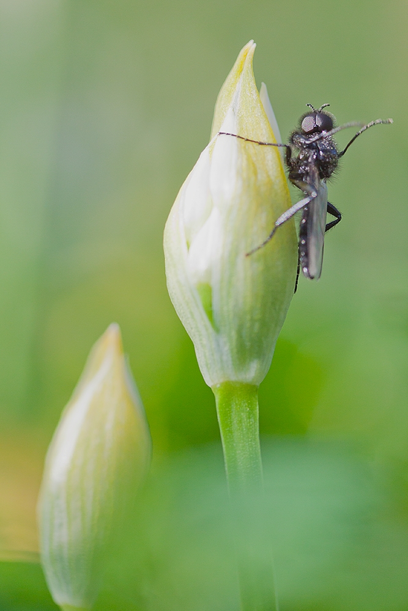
Need depth of the black insect from the camera.
Answer: 53 mm.
What's the distance from my viewpoint to pixel [193, 235]?
Answer: 45 mm.
Pixel [220, 366] — depth?
Answer: 45 mm.
Pixel [329, 503] is how far from the camera?
Answer: 45 mm.
